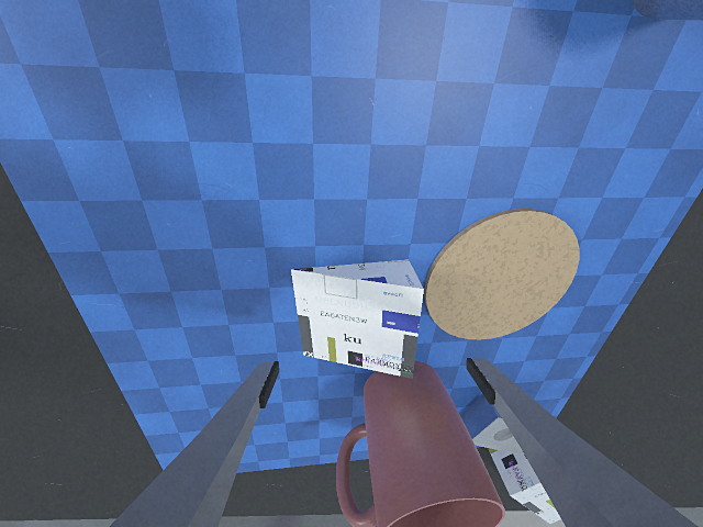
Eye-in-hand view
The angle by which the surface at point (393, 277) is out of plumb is 0 deg.
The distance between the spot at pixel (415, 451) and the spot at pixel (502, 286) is 11.9 centimetres.
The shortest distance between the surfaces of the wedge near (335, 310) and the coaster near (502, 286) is 1.3 centimetres.
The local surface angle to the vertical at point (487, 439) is 89 deg.
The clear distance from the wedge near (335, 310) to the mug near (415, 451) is 1.5 centimetres.
